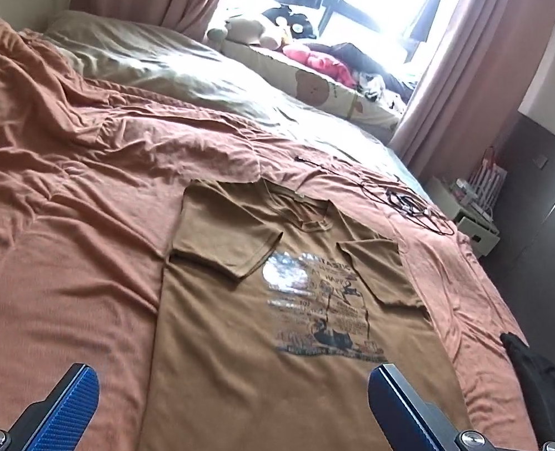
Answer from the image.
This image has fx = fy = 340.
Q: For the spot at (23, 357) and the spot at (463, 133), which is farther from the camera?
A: spot at (463, 133)
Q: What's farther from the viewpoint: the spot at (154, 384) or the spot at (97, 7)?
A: spot at (97, 7)
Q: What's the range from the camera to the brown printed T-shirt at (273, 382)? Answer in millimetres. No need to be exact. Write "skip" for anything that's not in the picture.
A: 384
